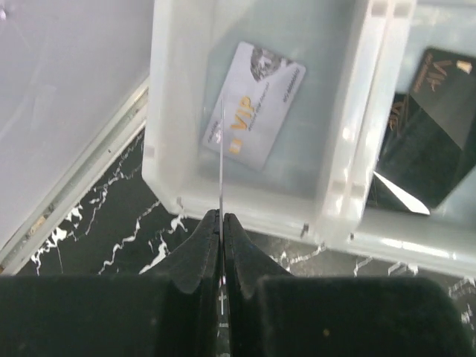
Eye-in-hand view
<question>Please tell me how long the pale credit card seen at (263,78) is.
(a) 4cm
(b) 9cm</question>
<answer>b</answer>
<question>What distance separates the pale credit card seen at (263,78) from the camera?
(a) 40cm
(b) 24cm
(c) 15cm</question>
<answer>b</answer>
<question>What width must the gripper clear to close on the pale credit card seen at (263,78)?
(a) 3cm
(b) 5cm</question>
<answer>b</answer>
